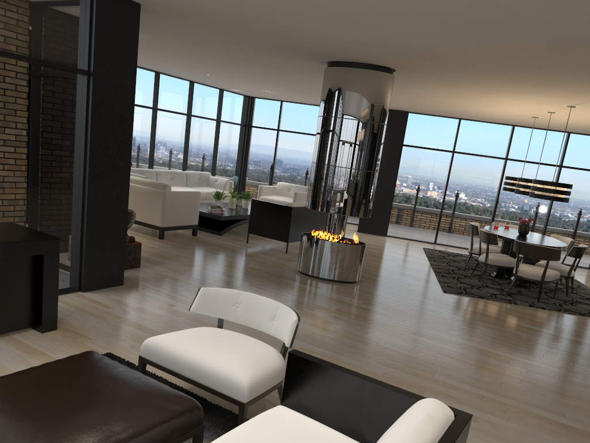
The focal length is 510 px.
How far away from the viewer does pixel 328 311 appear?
17.8ft

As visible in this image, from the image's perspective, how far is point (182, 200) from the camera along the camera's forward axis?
8169 mm

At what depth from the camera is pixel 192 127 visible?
11592 mm

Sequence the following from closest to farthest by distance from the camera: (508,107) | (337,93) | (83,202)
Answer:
(83,202)
(337,93)
(508,107)

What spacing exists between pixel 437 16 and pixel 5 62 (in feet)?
11.0

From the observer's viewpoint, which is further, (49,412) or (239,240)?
(239,240)

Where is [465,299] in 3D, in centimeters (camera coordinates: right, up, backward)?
(229, -104, -679)

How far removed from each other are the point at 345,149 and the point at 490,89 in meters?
2.20

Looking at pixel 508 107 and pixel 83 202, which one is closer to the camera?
pixel 83 202

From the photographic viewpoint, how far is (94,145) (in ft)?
15.8

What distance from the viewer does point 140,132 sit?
10.4 metres

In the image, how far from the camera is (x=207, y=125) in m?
12.0

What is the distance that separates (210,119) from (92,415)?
1050 centimetres

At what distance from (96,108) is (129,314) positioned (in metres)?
1.88

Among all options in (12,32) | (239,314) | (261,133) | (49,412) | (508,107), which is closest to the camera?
(49,412)

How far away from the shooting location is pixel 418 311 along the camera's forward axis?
592cm

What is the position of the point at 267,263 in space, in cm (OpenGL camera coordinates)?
(-39, -61, -728)

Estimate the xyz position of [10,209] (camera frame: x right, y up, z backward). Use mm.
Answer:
(-2387, 99, -4330)

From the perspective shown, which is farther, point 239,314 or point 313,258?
point 313,258

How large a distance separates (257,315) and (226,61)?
5.54m

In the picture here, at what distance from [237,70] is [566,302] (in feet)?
20.4

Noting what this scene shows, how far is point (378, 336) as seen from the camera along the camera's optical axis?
15.9ft

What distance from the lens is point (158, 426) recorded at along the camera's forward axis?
2.09 metres
